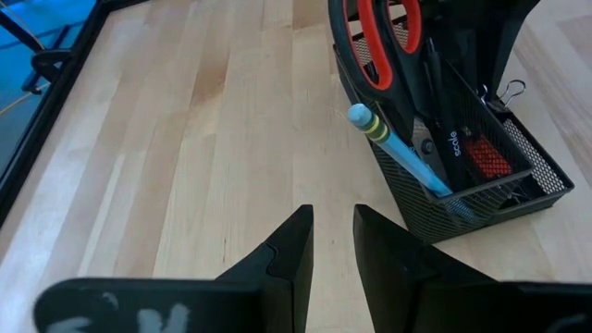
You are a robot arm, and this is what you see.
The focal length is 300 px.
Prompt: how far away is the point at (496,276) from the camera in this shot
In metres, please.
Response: 0.210

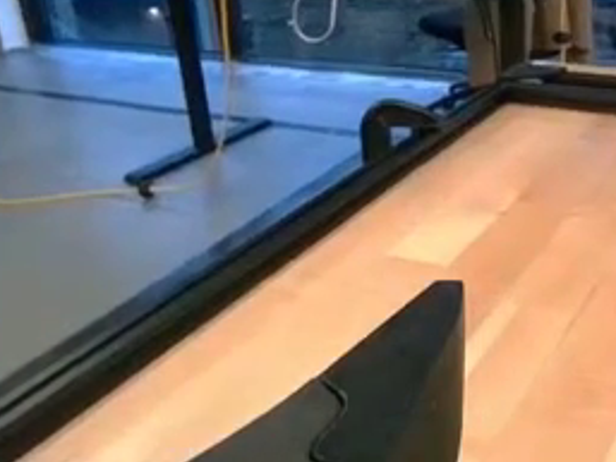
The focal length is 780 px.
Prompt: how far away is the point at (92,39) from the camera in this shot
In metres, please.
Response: 5.047

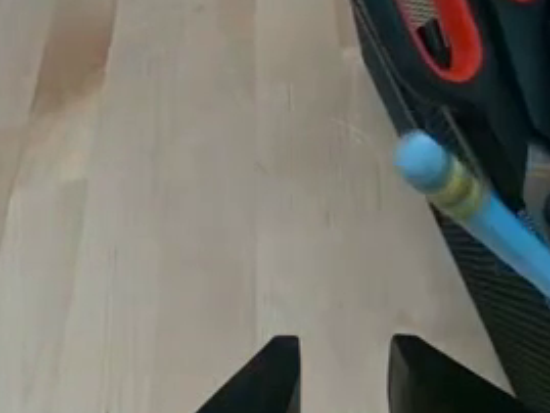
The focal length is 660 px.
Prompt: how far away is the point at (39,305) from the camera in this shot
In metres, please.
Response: 0.313

